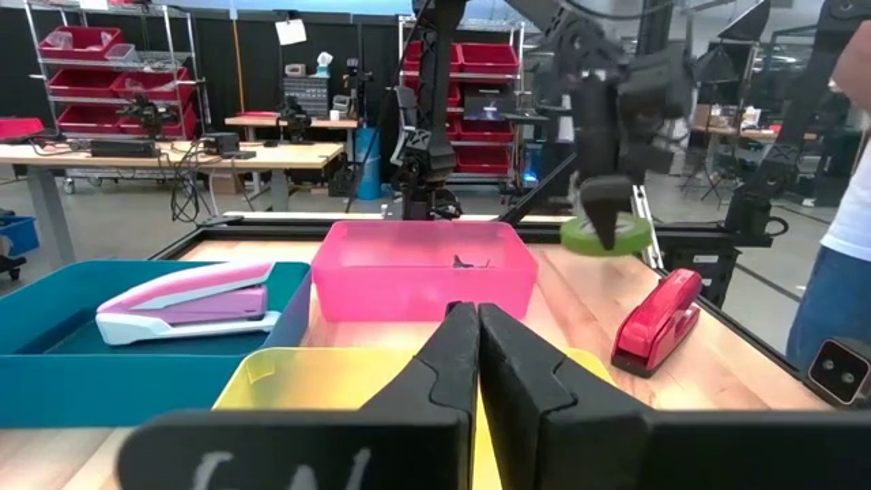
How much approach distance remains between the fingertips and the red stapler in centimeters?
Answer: 26.8 cm
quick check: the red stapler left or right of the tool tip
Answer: right
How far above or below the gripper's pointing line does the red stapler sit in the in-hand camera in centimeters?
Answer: 15.4 cm down
